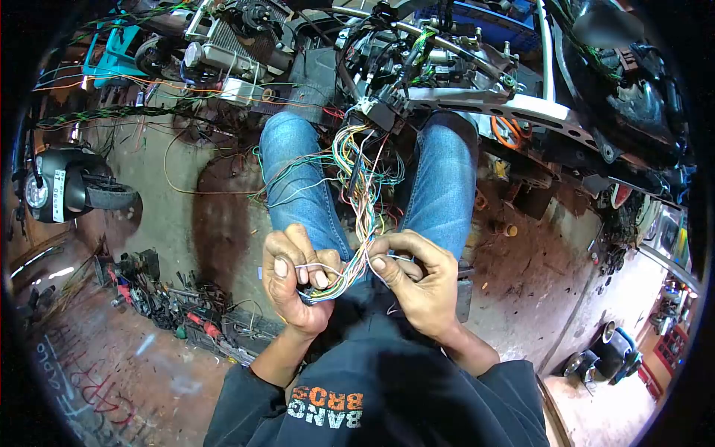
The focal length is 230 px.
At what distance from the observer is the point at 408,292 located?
0.216 m

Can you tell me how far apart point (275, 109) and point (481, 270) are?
1.029 m

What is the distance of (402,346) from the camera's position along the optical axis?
31.8 cm

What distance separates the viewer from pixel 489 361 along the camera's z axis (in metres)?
0.301

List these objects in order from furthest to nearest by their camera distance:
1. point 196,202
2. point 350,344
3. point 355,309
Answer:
point 196,202 → point 355,309 → point 350,344

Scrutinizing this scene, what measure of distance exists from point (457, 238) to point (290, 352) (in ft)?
1.097

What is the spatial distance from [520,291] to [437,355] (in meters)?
0.991

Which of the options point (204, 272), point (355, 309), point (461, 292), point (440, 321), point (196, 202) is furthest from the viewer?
point (204, 272)

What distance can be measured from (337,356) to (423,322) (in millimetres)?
182

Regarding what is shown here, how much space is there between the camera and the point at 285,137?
0.352 metres

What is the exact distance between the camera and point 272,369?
0.936 ft

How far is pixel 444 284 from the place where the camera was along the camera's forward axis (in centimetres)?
20.9

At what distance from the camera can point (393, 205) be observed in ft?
2.637

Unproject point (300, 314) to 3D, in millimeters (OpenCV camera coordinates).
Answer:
(-51, 81, 192)

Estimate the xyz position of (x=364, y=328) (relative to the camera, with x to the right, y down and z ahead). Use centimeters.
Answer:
(1.4, 19.6, 40.1)

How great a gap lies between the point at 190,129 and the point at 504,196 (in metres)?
1.471

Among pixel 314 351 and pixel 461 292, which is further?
pixel 461 292

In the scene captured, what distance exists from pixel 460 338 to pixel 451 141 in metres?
0.298

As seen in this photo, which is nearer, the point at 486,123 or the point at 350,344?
the point at 350,344

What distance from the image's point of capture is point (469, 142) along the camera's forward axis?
1.096ft

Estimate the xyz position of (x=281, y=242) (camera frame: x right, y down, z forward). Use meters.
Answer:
(-0.065, 0.015, 0.186)

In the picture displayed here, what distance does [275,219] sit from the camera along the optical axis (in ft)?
1.317

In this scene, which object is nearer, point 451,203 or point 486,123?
point 451,203
